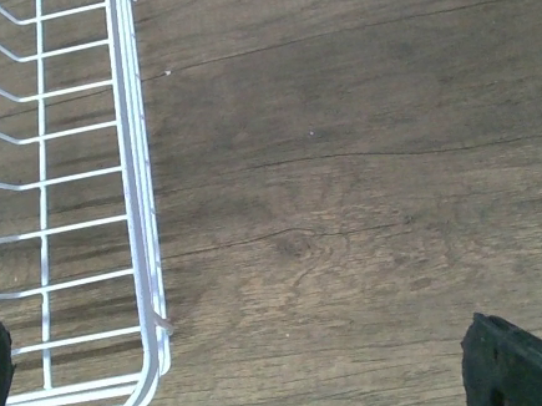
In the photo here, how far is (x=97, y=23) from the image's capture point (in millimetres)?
329

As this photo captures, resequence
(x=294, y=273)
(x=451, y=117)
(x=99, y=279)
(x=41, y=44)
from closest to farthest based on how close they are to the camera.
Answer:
(x=99, y=279) < (x=294, y=273) < (x=451, y=117) < (x=41, y=44)

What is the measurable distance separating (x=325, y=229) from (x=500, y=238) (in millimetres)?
91

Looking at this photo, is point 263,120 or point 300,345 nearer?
point 300,345

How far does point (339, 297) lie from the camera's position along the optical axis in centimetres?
26.5

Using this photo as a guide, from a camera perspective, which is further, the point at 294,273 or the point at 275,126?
the point at 275,126

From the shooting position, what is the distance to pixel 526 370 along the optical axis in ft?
0.263

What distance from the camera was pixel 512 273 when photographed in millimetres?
264

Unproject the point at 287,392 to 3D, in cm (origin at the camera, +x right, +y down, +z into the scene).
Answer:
(0.8, 9.5, 25.2)

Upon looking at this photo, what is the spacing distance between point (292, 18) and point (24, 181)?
0.205 m

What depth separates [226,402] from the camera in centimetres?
25.1

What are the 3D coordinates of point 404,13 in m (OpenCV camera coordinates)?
(0.087, -0.125, 0.318)

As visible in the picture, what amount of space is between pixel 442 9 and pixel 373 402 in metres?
0.242

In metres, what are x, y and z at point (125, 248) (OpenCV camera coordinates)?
(-0.085, 0.026, 0.278)

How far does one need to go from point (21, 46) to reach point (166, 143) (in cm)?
13.8

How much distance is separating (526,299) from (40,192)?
0.917 feet

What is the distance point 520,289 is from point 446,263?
0.121 feet

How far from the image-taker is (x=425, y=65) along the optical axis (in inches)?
12.00

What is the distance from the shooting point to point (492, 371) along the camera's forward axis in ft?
0.295

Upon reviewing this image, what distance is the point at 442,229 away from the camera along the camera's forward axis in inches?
10.74

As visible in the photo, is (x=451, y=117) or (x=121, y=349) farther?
(x=451, y=117)

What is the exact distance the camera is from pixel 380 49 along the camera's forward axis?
0.310 meters

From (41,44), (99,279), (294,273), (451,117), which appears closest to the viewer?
(99,279)
